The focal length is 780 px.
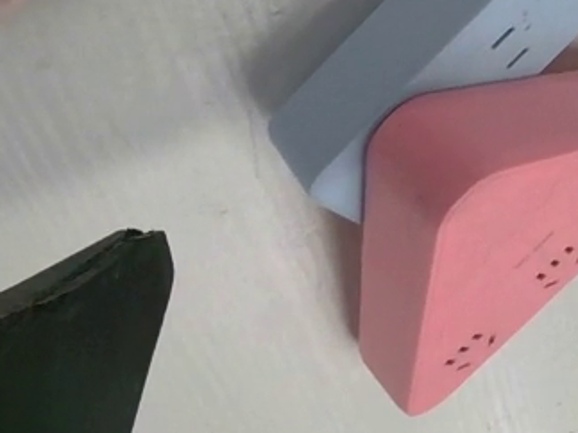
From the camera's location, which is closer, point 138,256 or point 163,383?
point 138,256

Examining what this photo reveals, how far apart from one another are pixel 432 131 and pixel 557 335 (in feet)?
0.559

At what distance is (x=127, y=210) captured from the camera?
0.760ft

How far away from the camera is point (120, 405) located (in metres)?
0.136

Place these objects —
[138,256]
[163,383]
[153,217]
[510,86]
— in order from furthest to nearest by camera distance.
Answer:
1. [163,383]
2. [153,217]
3. [510,86]
4. [138,256]

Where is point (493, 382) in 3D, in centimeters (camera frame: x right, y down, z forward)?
(8.6, 7.0, 32.5)

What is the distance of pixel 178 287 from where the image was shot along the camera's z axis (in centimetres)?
25.2

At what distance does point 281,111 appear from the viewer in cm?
21.6

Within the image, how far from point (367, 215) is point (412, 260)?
19 millimetres

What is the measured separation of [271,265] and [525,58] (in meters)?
0.105

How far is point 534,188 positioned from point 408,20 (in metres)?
0.054

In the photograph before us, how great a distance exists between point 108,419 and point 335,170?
9.3cm

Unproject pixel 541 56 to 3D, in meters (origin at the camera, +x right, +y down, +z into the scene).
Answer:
(0.070, -0.044, 0.206)

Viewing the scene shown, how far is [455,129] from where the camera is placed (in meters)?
0.186

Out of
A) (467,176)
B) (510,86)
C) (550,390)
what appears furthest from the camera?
(550,390)

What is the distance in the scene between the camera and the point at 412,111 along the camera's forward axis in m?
0.192

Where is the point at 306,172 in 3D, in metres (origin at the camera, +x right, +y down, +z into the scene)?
(0.005, -0.012, 0.203)

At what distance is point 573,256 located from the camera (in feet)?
0.789

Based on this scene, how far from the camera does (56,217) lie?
22.7cm

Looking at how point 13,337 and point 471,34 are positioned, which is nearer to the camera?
point 13,337

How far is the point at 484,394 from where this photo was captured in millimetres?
329

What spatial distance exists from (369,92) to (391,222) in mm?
34

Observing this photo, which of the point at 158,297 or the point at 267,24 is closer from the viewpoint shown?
the point at 158,297
